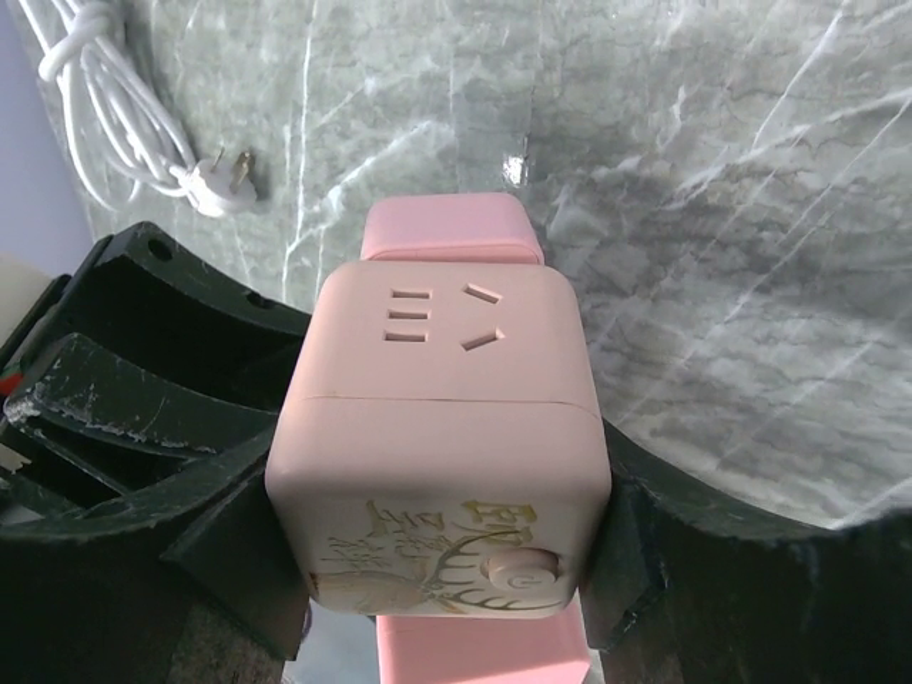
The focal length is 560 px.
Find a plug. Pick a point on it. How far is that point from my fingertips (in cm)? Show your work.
Where the fingertips would meet: pixel (446, 409), depth ≈ 14.9 cm
Plug: pixel (220, 188), depth ≈ 31.0 cm
Forward = object depth − fingertip depth = 31.0 − 14.9 = 16.1 cm
Right of the fingertips ≈ -13.2 cm
Down from the fingertips ≈ -10.2 cm
Total distance = √(forward² + right² + down²) = √(16.1² + (-13.2)² + (-10.2)²) = 23.2 cm
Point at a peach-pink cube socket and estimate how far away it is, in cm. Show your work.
Position in the image: (479, 227)
Edge pixels: (367, 224), (532, 228)
Size in the image = √((532 − 367)² + (228 − 224)²) = 165 px
Physical size ≈ 4.1 cm
Distance from the camera = focal length × physical size ÷ size in the image = 560 × 4.1 ÷ 165 = 13.9 cm
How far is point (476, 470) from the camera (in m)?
0.085
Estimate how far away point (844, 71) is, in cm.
14.0
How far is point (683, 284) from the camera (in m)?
0.191
